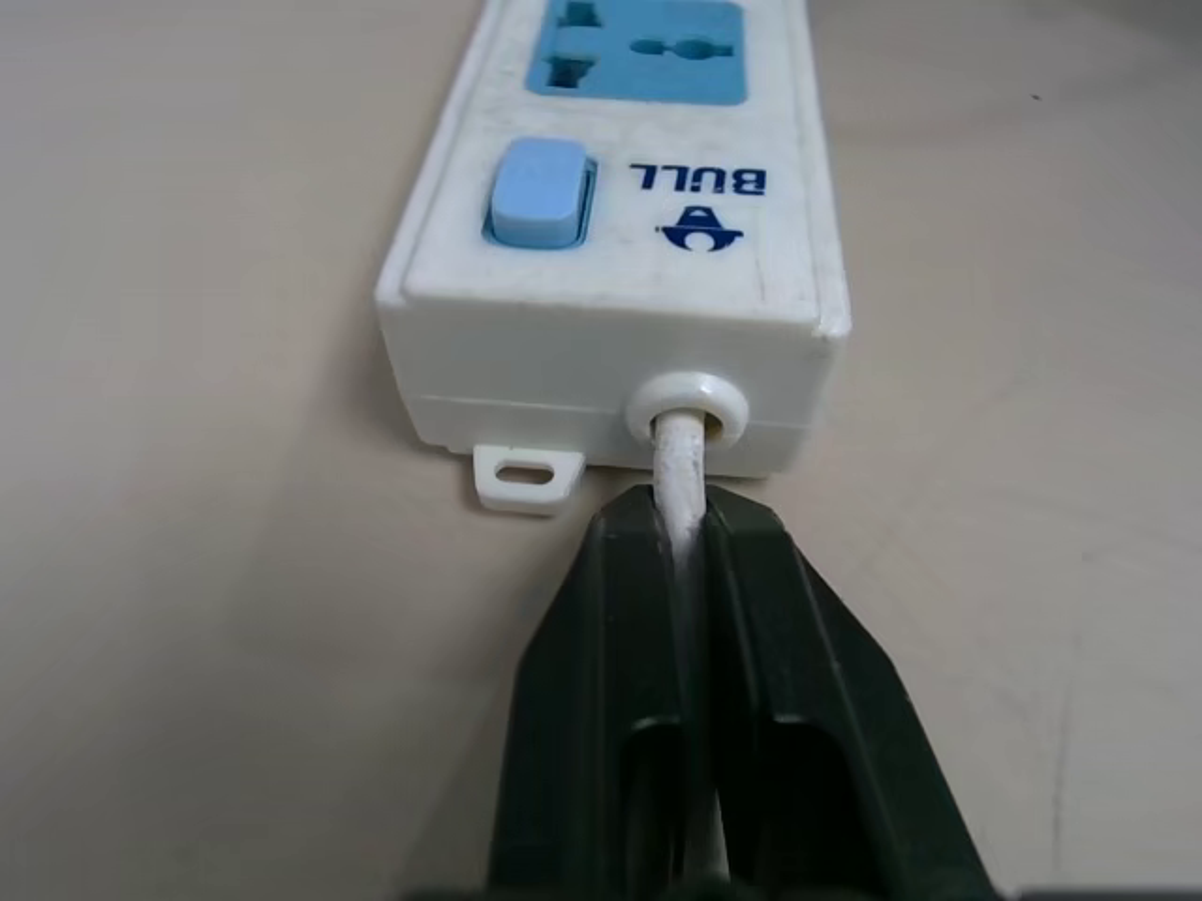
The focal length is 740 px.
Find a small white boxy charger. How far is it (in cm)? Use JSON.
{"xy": [615, 254], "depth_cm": 9.4}
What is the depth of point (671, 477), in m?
0.09
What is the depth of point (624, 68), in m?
0.12
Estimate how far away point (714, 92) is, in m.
0.12
